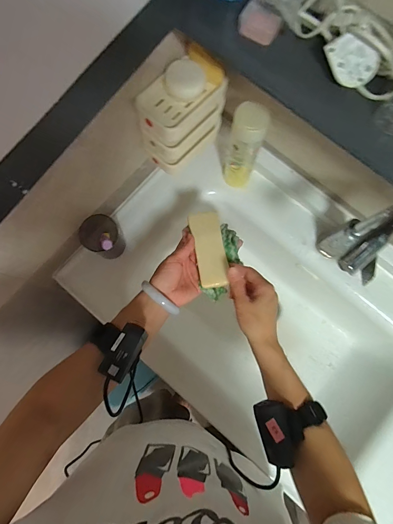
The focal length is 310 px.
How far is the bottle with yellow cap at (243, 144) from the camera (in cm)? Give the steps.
Edges: (257, 103), (229, 186)
Real size ≈ 16.7 cm
Size in the image = √((257 - 229)² + (186 - 103)²) = 88 px
Distance from the camera = focal length · real size / size in the image = 310 · 16.7 / 88 = 58.8 cm
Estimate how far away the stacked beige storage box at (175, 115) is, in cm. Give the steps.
Edges: (223, 70), (146, 149)
Real size ≈ 18.9 cm
Size in the image = √((223 - 146)² + (149 - 70)²) = 110 px
Distance from the camera = focal length · real size / size in the image = 310 · 18.9 / 110 = 53.3 cm
